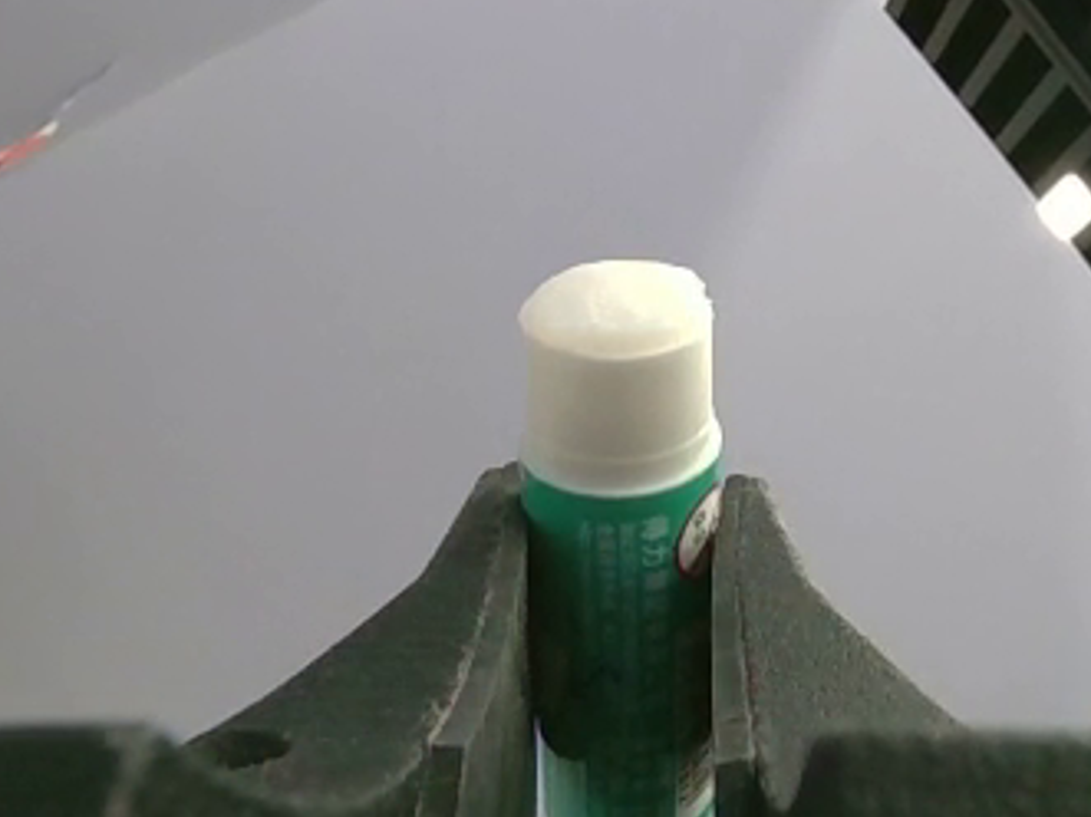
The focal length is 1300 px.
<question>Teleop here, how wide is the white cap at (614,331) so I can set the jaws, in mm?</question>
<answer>16 millimeters</answer>
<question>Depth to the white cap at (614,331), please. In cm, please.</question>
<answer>11.2 centimeters</answer>
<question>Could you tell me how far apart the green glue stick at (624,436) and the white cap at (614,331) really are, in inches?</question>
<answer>0.4 inches</answer>
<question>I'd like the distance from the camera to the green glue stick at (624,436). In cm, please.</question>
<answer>11.5 centimeters</answer>
